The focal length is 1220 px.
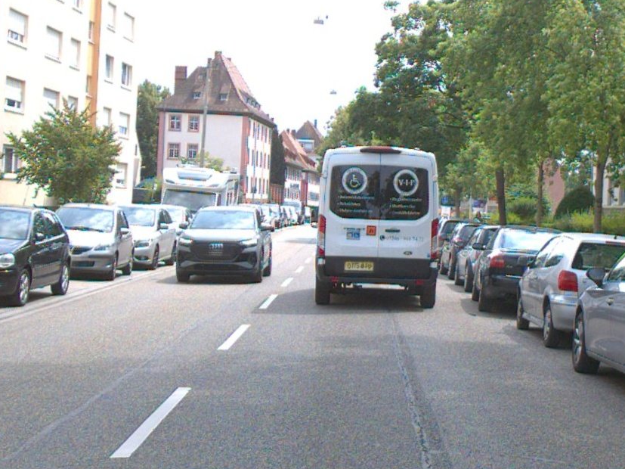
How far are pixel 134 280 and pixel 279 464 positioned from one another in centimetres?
2108

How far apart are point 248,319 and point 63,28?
4465 cm

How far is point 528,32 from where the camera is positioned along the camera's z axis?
120 ft

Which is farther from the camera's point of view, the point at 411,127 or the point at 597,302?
the point at 411,127

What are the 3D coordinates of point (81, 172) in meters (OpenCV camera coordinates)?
(-9.24, -2.38, 49.76)

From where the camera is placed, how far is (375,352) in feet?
44.2

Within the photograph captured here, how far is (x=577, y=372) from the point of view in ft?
41.4

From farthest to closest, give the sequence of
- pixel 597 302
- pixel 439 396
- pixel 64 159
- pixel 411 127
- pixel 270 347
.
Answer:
pixel 411 127
pixel 64 159
pixel 270 347
pixel 597 302
pixel 439 396

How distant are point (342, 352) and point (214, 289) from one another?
40.6 feet

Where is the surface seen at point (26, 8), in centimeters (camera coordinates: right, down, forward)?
(-1252, -942, 5425)

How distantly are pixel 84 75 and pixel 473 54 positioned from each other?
103ft

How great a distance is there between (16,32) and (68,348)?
42.1 metres

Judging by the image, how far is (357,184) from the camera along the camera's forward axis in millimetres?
18828

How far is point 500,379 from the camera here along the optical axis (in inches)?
456

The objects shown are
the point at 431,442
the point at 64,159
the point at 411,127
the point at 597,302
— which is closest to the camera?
the point at 431,442

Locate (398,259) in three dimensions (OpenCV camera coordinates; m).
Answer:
(1.34, 0.37, 18.82)

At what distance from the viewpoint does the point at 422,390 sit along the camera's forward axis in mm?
10580

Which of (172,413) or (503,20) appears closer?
(172,413)

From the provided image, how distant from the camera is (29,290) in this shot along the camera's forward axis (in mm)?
19461

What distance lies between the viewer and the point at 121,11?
7007 cm

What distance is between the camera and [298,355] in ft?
43.1

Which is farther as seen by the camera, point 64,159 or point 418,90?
point 418,90

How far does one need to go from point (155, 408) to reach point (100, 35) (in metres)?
58.8
